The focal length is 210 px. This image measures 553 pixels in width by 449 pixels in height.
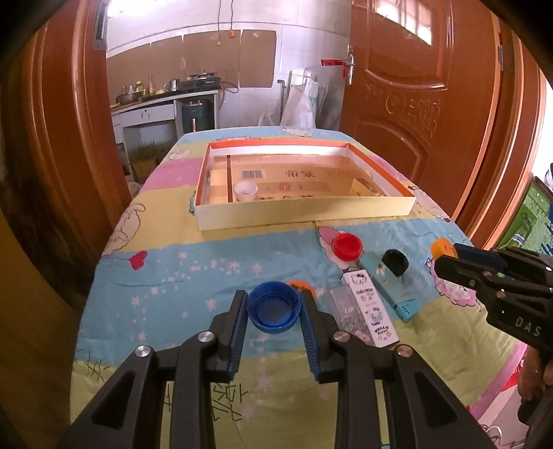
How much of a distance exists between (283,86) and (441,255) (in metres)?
2.19

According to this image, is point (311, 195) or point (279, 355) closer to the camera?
point (279, 355)

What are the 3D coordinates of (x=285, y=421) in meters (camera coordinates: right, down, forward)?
(0.007, 0.116, 0.100)

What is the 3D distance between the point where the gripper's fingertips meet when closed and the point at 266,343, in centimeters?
4.2

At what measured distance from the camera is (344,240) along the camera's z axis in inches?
8.47

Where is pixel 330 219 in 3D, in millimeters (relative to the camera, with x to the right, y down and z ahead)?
(68, -26, 253)

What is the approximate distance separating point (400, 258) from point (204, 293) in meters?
0.20

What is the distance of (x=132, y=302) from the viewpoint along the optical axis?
0.15 m

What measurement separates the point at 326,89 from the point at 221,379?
79.78 inches

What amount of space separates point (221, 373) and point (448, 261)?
16.3 cm

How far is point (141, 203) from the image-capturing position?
25.8cm

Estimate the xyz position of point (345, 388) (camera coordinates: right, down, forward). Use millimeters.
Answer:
(21, 44, 50)

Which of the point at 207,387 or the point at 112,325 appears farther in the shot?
the point at 112,325

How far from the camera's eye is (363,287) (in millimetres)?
170

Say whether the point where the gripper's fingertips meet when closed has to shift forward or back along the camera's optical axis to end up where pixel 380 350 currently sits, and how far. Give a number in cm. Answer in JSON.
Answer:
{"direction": "back", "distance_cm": 6.3}

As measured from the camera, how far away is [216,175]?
1.010 ft

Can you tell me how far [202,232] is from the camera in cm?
22.4

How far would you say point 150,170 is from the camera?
158.0cm

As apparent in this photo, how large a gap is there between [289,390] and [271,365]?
0.02 meters

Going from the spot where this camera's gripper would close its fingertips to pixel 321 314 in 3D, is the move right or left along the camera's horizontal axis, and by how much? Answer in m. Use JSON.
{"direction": "right", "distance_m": 0.022}

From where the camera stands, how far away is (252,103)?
1.75 m

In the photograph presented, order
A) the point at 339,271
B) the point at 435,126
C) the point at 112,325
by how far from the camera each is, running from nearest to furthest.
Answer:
the point at 112,325 → the point at 339,271 → the point at 435,126

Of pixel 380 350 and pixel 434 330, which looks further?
pixel 434 330

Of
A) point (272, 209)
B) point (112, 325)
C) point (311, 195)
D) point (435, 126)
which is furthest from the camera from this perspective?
point (435, 126)

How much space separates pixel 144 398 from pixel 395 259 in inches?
9.02

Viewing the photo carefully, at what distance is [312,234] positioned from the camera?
23.1 cm

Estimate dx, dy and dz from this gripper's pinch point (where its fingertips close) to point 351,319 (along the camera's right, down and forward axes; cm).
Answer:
(5.6, 2.2, 0.9)
